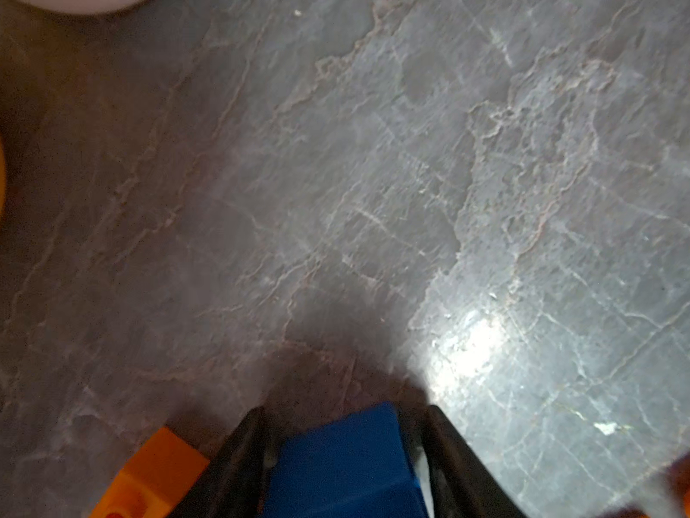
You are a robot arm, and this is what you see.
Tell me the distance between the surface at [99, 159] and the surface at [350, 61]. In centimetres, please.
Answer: They're about 8.4 cm apart.
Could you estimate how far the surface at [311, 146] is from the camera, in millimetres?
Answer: 91 mm.
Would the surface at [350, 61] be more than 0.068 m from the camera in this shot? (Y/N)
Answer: Y
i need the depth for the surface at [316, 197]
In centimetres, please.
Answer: 9.3 cm.
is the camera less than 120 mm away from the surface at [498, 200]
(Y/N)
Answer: Y
